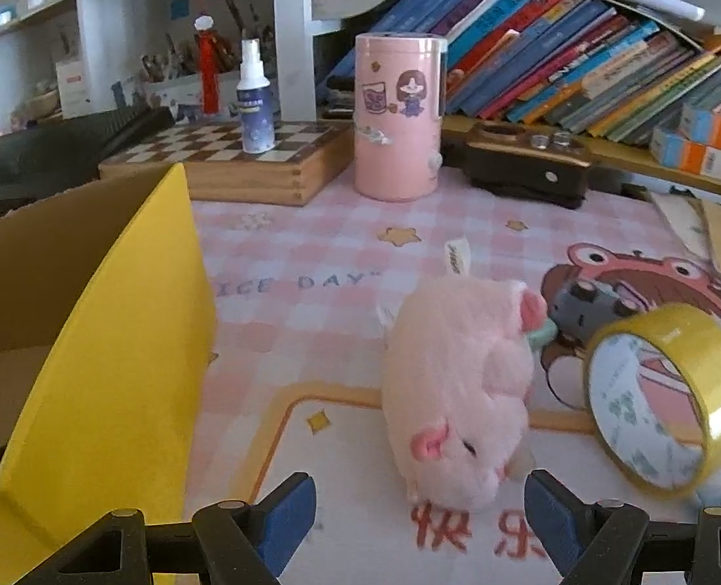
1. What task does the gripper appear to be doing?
Picking up a plush toy
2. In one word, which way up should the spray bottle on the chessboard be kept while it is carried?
Upright
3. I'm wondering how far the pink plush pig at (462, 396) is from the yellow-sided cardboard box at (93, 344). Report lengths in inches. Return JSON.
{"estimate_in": 5.6}
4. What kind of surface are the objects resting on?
They are on a desk or table covered with a pink and white checked cover printed with cartoon designs.
